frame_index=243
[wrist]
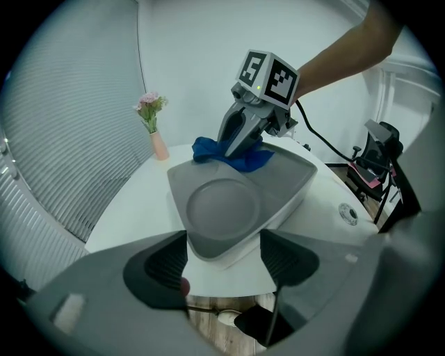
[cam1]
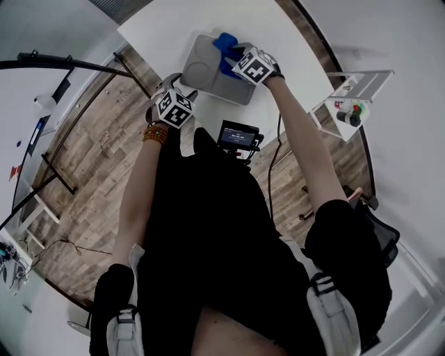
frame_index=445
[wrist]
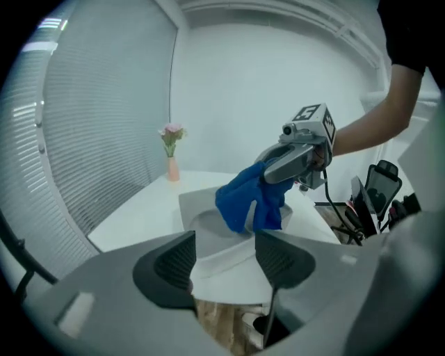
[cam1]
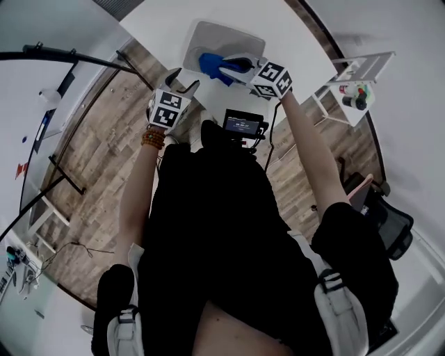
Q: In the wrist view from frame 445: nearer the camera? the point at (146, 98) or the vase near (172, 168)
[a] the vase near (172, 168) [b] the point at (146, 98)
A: a
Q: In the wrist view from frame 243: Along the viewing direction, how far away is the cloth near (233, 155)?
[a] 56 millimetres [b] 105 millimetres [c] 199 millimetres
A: c
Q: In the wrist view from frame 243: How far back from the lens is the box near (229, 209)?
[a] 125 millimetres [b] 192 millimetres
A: a
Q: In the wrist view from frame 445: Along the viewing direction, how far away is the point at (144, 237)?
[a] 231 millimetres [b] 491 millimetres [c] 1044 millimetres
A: a
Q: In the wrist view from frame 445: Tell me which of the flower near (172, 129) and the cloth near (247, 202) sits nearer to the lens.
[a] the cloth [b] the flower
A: a
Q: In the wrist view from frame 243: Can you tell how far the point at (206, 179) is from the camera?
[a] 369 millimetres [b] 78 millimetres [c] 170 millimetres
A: c
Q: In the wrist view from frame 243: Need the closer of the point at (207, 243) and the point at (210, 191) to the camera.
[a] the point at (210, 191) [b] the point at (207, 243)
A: b
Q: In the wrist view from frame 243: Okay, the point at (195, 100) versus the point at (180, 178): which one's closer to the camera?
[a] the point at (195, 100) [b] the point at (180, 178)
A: b
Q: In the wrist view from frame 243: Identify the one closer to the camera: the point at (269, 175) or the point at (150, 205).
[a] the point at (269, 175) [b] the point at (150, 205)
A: a
